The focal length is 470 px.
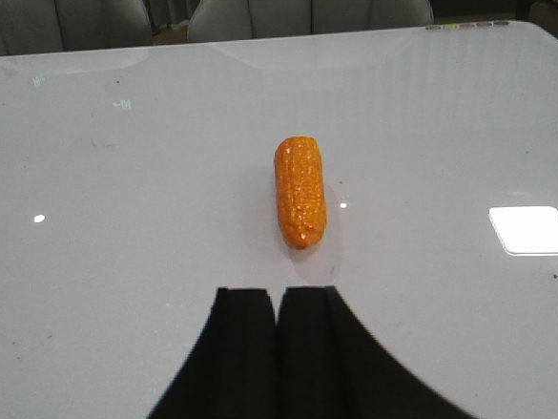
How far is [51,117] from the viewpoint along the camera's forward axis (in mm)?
623

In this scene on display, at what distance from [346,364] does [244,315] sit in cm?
2.7

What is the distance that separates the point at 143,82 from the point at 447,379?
1.972 ft

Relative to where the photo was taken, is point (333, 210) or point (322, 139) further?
point (322, 139)

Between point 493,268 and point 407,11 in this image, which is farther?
point 407,11

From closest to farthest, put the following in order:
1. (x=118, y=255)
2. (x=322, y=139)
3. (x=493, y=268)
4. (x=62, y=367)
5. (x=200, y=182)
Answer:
(x=62, y=367) → (x=493, y=268) → (x=118, y=255) → (x=200, y=182) → (x=322, y=139)

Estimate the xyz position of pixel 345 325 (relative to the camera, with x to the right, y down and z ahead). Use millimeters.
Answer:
(13, 23, 92)

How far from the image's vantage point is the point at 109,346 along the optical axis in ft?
1.008

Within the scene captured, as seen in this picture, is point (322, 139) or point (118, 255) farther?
point (322, 139)

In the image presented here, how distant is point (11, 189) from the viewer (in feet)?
1.564

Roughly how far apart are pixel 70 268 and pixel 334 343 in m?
0.332

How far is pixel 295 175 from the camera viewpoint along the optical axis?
15.14 inches

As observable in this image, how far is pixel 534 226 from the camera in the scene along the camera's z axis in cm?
37.3

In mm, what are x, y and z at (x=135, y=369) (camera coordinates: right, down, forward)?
(-88, 98, 292)

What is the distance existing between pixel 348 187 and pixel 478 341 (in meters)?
0.183

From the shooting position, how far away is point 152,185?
46.3 centimetres

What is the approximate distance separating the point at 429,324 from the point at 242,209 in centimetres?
18.7

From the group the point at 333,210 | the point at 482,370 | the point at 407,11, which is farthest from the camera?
the point at 407,11

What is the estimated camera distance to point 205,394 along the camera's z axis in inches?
2.98

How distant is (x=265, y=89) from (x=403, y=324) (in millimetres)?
430

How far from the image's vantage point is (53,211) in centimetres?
43.8

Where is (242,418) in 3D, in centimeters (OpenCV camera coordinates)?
(-0.6, 3.2, 7.2)

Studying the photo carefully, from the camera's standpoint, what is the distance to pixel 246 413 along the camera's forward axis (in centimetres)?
7.3
